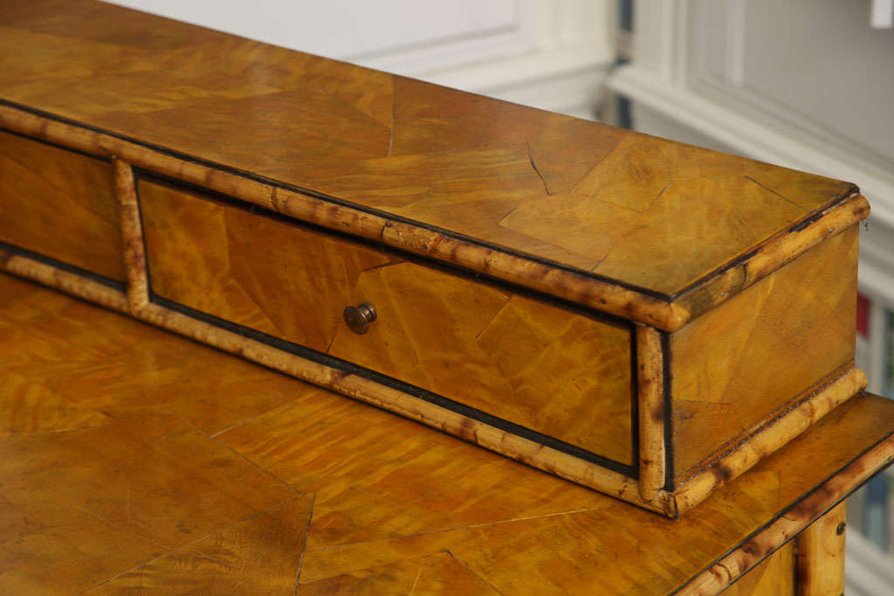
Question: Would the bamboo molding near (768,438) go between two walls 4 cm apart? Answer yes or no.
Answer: yes

